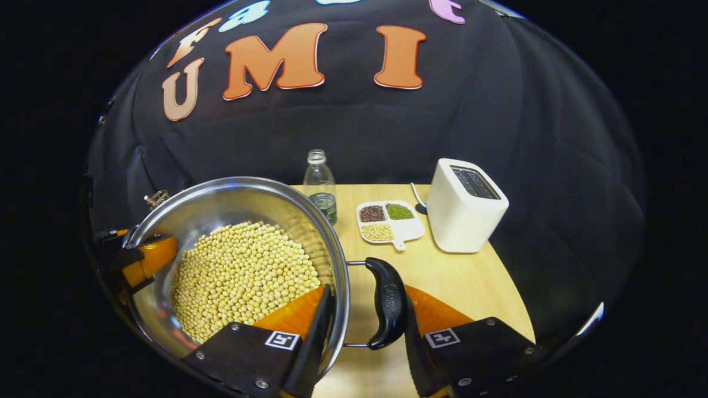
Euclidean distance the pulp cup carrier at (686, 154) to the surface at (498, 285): not in frame
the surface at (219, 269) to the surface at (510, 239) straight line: 95.3 centimetres
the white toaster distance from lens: 29.8 centimetres
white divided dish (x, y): (388, 224)
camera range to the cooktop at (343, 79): not in the image
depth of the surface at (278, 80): 42.9 centimetres
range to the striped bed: no striped bed visible
